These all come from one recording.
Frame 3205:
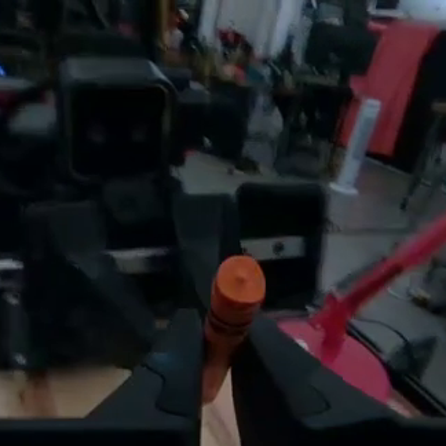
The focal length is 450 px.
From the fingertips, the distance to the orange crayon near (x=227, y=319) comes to 2.5 cm.
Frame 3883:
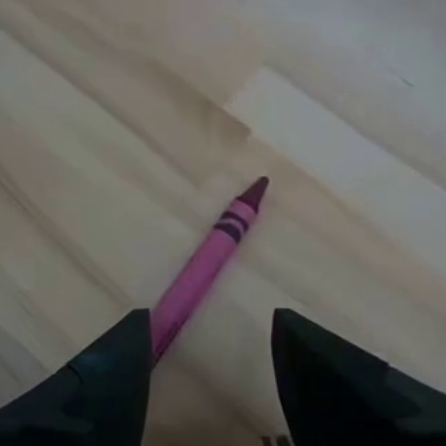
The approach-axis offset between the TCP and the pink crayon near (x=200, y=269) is 1.3 cm.
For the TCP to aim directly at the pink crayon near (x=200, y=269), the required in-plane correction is 0.3 cm left and 0.9 cm up.
